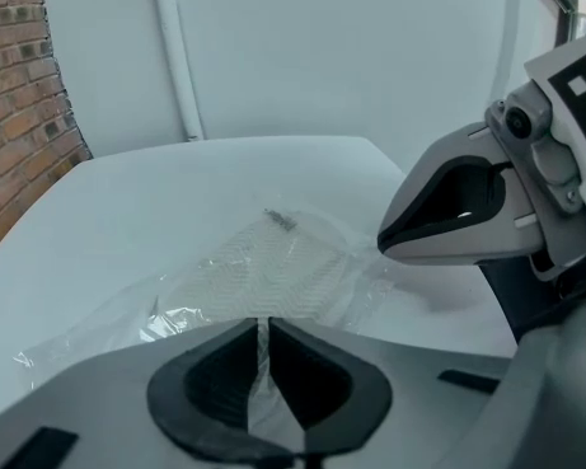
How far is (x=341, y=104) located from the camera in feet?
1.38

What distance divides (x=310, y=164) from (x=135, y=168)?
33.8cm

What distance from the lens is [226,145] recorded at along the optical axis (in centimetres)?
35.4

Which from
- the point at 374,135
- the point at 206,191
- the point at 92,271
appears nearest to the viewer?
the point at 92,271

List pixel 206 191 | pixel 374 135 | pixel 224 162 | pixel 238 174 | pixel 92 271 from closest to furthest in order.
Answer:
pixel 92 271 < pixel 206 191 < pixel 238 174 < pixel 224 162 < pixel 374 135

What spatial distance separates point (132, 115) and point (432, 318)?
0.70 metres

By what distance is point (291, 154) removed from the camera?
1.076ft

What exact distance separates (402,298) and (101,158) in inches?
26.92

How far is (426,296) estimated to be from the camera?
0.490 feet

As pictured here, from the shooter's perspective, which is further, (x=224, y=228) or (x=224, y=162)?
(x=224, y=162)

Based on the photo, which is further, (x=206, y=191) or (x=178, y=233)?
(x=206, y=191)

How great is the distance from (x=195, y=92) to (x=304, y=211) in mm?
424

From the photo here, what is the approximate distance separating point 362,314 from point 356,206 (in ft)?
0.44

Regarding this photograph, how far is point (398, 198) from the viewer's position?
129 mm

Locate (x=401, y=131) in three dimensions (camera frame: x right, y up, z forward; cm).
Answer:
(30.8, 28.0, 47.3)

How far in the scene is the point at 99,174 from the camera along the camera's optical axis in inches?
10.94

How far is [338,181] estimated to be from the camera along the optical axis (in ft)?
0.88

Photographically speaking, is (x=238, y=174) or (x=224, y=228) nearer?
(x=224, y=228)

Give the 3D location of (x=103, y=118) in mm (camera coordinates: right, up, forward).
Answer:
(-527, 336, 335)

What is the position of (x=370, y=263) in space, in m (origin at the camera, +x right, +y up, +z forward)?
(0.070, -0.026, 0.170)

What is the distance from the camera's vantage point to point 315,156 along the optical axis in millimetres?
323

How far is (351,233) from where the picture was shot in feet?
0.64

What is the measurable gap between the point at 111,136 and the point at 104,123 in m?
0.04
